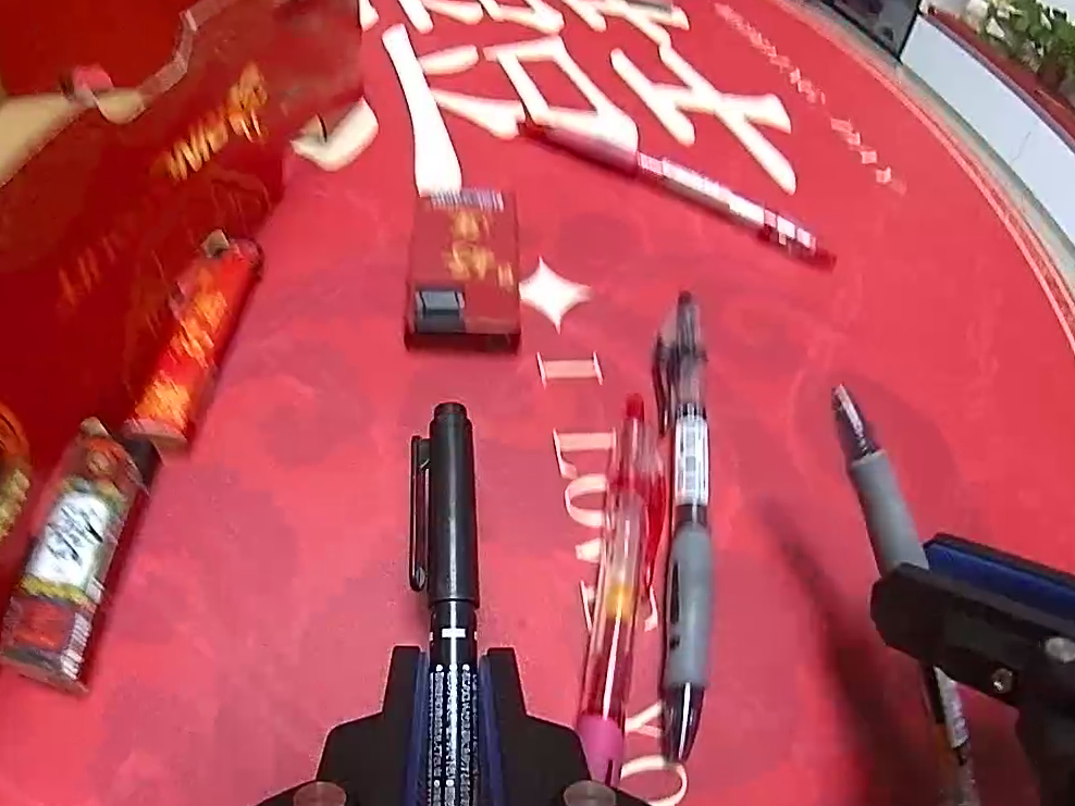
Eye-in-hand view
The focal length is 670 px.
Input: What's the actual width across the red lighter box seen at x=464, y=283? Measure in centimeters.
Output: I'd say 3.5 cm.
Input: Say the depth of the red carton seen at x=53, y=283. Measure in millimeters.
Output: About 128 mm from the camera.
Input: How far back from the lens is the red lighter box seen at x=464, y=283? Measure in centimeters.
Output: I'd estimate 19.0 cm.
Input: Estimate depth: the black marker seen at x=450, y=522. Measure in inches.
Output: Estimated at 5.3 in.
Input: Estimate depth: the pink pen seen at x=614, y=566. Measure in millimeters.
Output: 153 mm.
